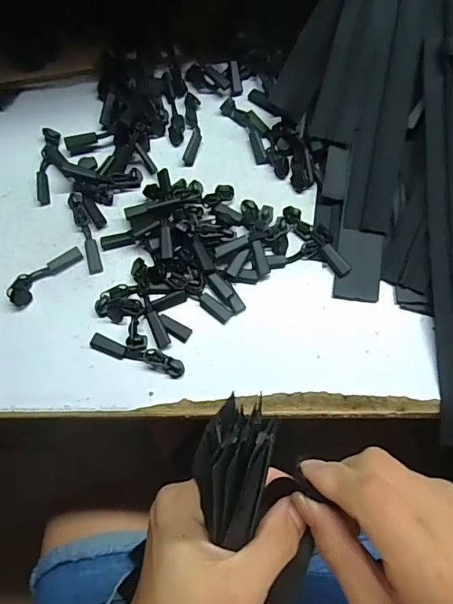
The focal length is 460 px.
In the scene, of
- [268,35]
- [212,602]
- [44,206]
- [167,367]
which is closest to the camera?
[212,602]

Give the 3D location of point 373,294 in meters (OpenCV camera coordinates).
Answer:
(0.099, -0.005, 0.308)

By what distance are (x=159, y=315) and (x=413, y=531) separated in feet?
0.624

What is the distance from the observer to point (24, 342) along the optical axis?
302 mm

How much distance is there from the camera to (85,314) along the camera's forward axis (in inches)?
12.10

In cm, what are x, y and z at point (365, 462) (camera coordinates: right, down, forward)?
(6.0, 7.0, 19.9)

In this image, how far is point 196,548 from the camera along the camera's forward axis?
196mm

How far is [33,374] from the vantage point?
11.62 inches

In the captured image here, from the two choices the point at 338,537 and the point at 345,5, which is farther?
the point at 345,5

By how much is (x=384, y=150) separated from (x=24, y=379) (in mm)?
288

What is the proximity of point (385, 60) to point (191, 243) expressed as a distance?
0.596 feet

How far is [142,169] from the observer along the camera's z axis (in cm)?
33.7

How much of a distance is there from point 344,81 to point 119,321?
0.228 meters

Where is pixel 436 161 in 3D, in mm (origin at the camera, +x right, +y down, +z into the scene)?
(138, -92, 299)

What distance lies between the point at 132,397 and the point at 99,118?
8.34 inches

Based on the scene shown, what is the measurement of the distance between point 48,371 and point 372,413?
210 mm

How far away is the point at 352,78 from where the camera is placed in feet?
1.043

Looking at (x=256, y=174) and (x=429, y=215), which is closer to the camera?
(x=429, y=215)

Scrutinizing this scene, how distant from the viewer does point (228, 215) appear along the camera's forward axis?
0.326 metres

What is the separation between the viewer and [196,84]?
14.23 inches

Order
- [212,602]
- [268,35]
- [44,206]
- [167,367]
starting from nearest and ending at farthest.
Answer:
[212,602] → [167,367] → [44,206] → [268,35]

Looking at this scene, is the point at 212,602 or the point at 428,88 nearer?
the point at 212,602

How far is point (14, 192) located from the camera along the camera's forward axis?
13.29 inches
